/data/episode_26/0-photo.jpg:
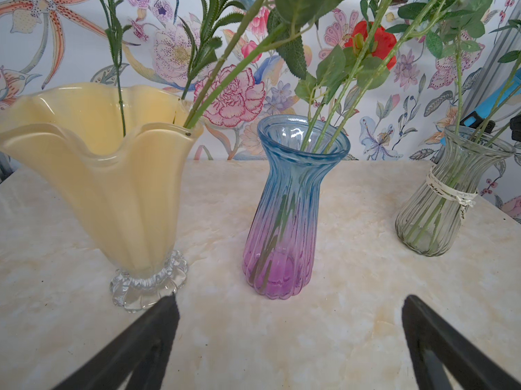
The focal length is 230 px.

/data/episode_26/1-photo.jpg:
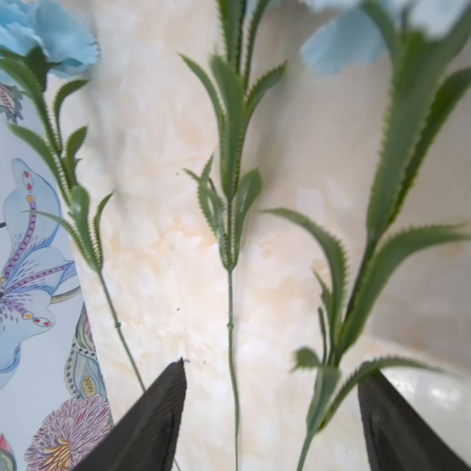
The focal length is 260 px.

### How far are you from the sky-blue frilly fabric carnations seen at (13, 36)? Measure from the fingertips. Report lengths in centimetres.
19.1

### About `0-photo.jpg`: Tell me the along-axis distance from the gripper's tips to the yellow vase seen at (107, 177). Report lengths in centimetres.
8.9

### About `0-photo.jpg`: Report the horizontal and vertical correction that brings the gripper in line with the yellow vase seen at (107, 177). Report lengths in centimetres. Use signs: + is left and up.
13.4, 1.3

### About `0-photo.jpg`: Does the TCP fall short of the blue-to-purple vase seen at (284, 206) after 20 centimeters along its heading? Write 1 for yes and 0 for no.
0

